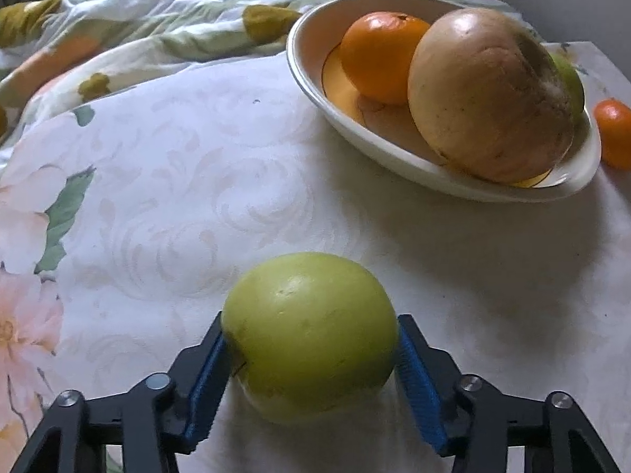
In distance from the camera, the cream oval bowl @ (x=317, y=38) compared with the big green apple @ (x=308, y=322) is farther.
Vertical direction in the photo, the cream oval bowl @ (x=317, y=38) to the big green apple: down.
